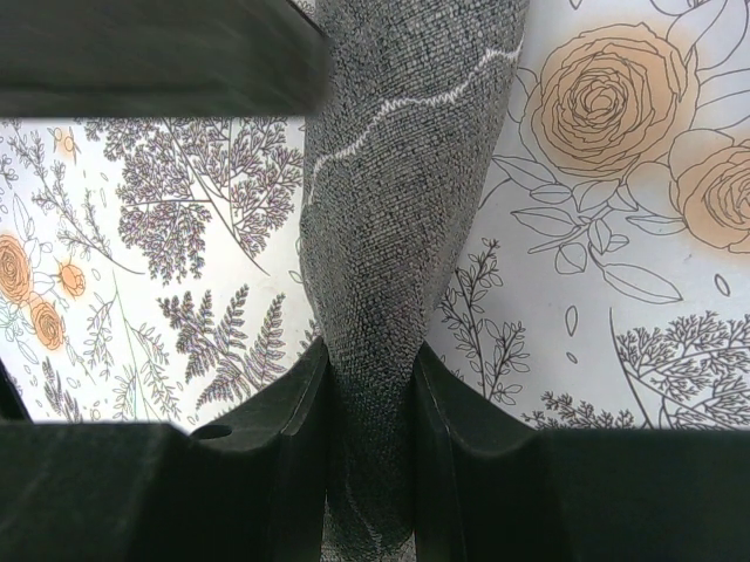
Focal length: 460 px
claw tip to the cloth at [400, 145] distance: 72 millimeters
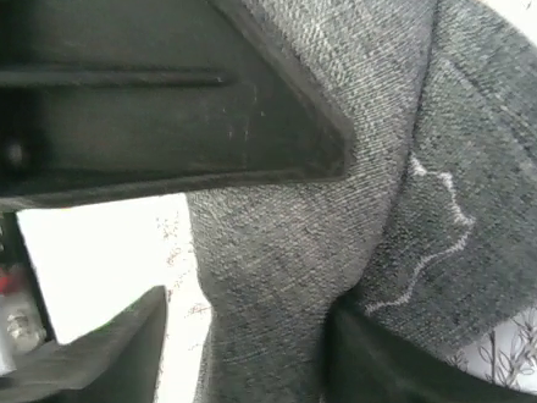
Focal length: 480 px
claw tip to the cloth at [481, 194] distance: 73 millimeters
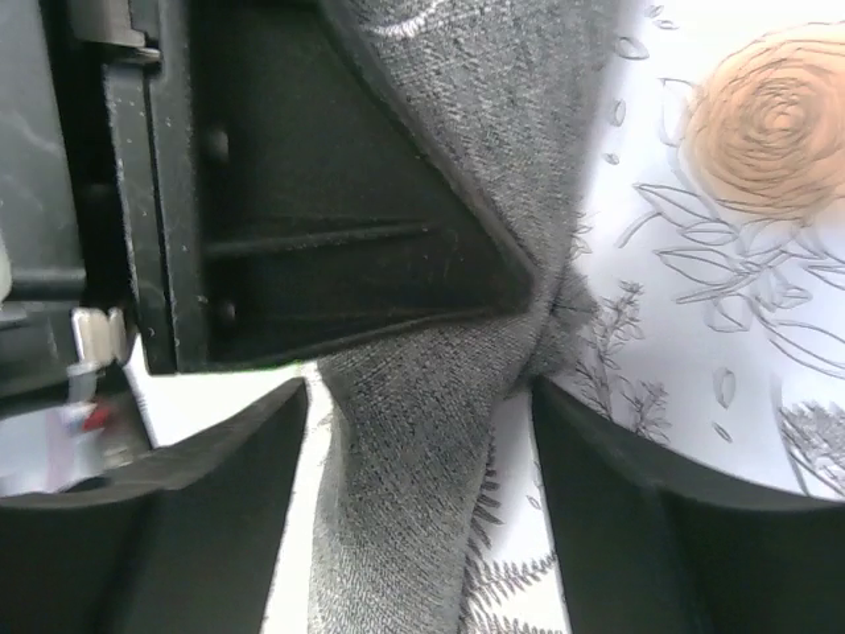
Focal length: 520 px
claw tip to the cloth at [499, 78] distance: 83 millimeters
